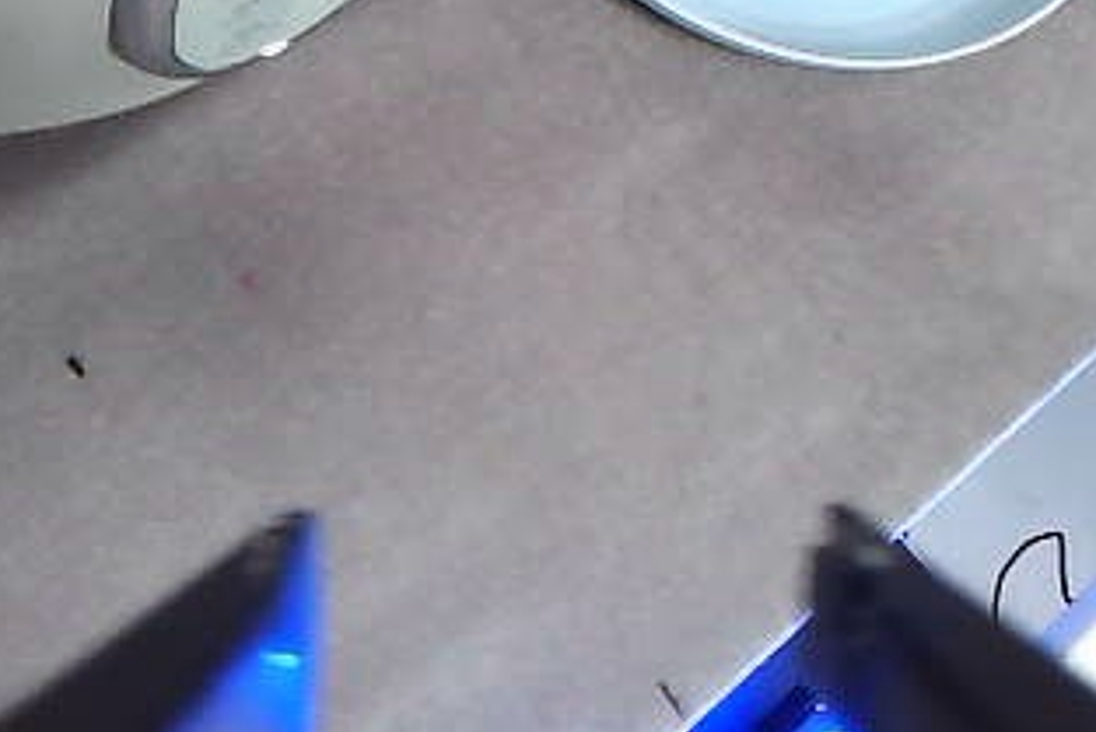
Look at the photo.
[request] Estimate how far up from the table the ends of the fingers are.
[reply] 9.5 in.
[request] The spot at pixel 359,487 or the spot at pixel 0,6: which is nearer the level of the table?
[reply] The spot at pixel 359,487.
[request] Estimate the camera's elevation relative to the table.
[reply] 14.6 in.
